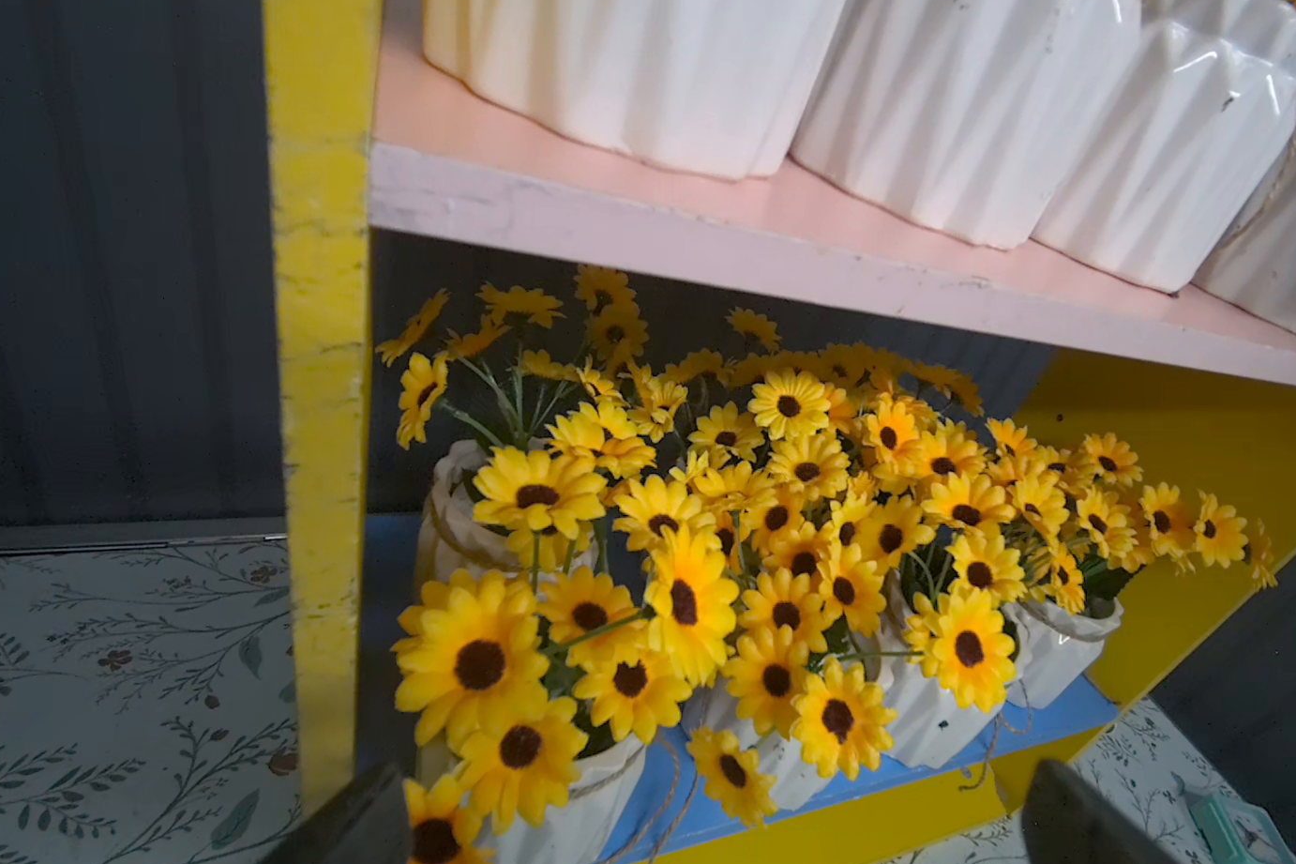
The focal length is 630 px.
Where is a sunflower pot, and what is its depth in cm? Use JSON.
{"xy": [634, 2], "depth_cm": 11.1}
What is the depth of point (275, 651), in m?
0.43
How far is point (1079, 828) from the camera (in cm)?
7.9
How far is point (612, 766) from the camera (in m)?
0.22
